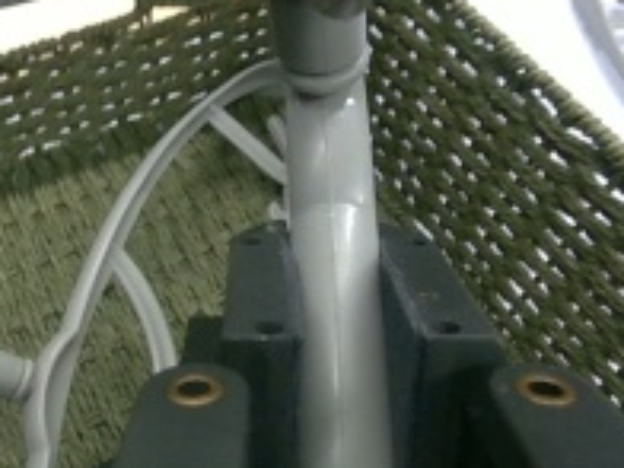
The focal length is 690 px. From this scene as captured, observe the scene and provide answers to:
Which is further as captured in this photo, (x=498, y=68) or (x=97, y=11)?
(x=97, y=11)

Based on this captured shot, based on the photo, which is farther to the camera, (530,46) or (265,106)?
(530,46)

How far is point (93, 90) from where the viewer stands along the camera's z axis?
31.9 cm

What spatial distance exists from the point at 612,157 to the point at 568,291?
0.193ft

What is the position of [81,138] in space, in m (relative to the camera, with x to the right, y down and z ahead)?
(-0.114, -0.047, 0.333)

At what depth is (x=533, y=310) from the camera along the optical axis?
28.3 centimetres

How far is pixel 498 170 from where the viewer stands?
10.68 inches

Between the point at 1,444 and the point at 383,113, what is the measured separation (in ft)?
0.696

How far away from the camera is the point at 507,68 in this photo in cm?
24.9

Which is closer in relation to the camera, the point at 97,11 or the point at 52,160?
the point at 52,160

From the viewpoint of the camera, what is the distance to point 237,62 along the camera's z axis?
1.176 ft

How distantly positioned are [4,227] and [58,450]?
0.108 m

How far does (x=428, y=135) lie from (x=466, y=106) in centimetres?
2.9

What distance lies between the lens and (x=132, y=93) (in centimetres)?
33.4

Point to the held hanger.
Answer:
(329, 265)

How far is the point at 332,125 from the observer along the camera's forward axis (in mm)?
118

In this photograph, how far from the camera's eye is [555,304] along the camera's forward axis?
10.65 inches

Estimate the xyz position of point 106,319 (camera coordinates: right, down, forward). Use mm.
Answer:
(-87, 36, 287)
